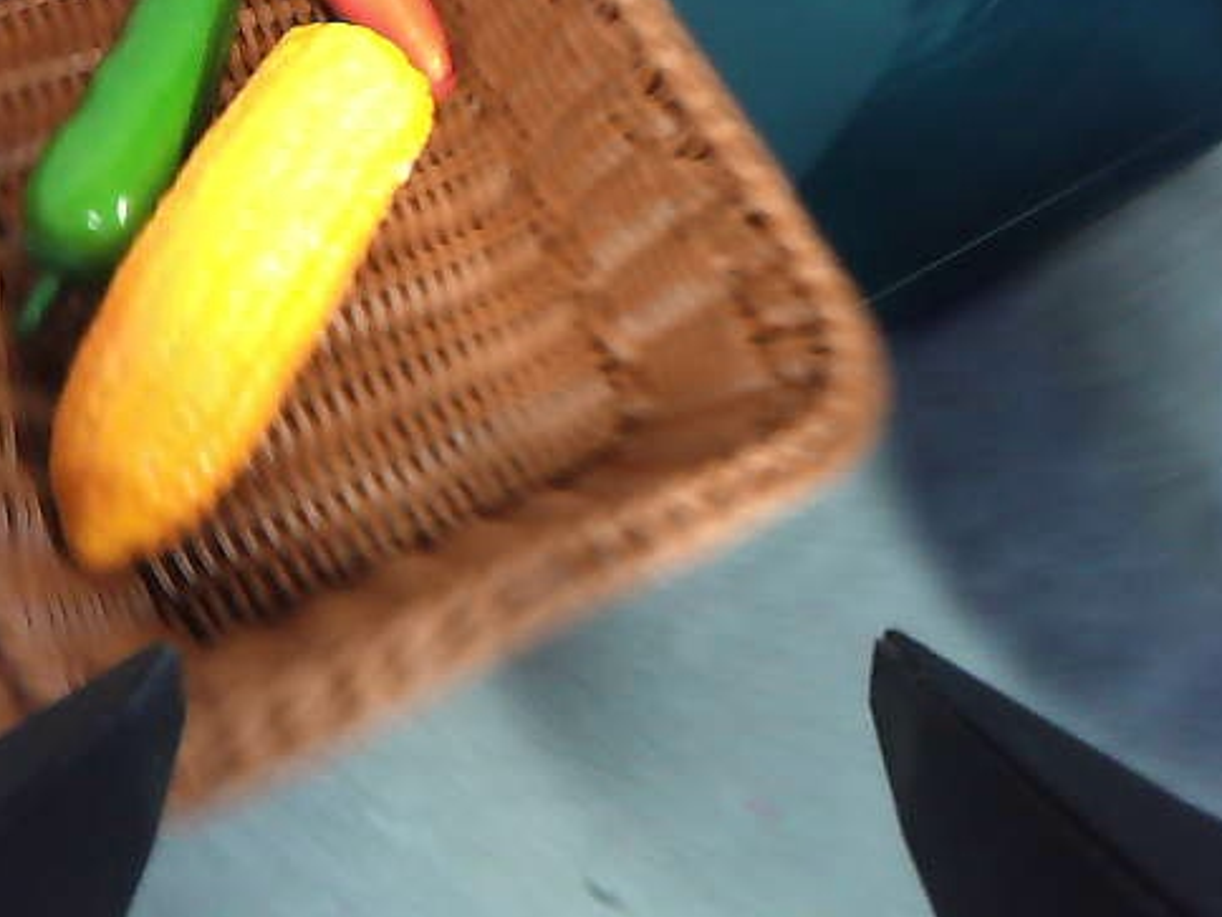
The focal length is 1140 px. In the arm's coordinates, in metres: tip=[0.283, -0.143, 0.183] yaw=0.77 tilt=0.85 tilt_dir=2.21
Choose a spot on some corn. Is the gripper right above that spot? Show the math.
Corn: at (223, 296)
Going straight down, the gripper lands at: (439, 842)
Error right in the picture ≈ -0.054 m
Error up in the picture ≈ 0.102 m
Picture right, in the arm's axes = (cos(yaw), sin(yaw)) = (cos(0.77), sin(0.77)) = (0.718, 0.696)
Picture up, in the arm's axes = (-sin(yaw), cos(yaw)) = (-0.696, 0.718)
Move = error right × picture right + error up × picture up = -0.054 × (0.718, 0.696) + 0.102 × (-0.696, 0.718) = (-0.110, 0.036) m
Goal = tip + move = (0.283, -0.143) + (-0.110, 0.036) = (0.173, -0.107) m
Distance to move = √((-0.110)² + 0.036²) = 0.116 m
Lined up (within 0.02 m)? 0.116 ≥ 0.02, so no
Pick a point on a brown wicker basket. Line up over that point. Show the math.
Brown wicker basket: at (599, 352)
Going straight down, the gripper lands at: (439, 842)
Error right in the picture ≈ 0.038 m
Error up in the picture ≈ 0.119 m
Picture right, in the arm's axes = (cos(yaw), sin(yaw)) = (cos(0.77), sin(0.77)) = (0.718, 0.696)
Picture up, in the arm's axes = (-sin(yaw), cos(yaw)) = (-0.696, 0.718)
Move = error right × picture right + error up × picture up = 0.038 × (0.718, 0.696) + 0.119 × (-0.696, 0.718) = (-0.056, 0.112) m
Goal = tip + move = (0.283, -0.143) + (-0.056, 0.112) = (0.227, -0.031) m
Distance to move = √((-0.056)² + 0.112²) = 0.125 m
Already lined up (within 0.02 m)? 0.125 ≥ 0.02, so no
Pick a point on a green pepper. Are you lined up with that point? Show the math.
Green pepper: at (99, 178)
Going straight down, the gripper lands at: (439, 842)
Error right in the picture ≈ -0.086 m
Error up in the picture ≈ 0.138 m
Picture right, in the arm's axes = (cos(yaw), sin(yaw)) = (cos(0.77), sin(0.77)) = (0.718, 0.696)
Picture up, in the arm's axes = (-sin(yaw), cos(yaw)) = (-0.696, 0.718)
Move = error right × picture right + error up × picture up = -0.086 × (0.718, 0.696) + 0.138 × (-0.696, 0.718) = (-0.158, 0.039) m
Goal = tip + move = (0.283, -0.143) + (-0.158, 0.039) = (0.125, -0.104) m
Distance to move = √((-0.158)² + 0.039²) = 0.163 m
Lined up (within 0.02 m)? 0.163 ≥ 0.02, so no
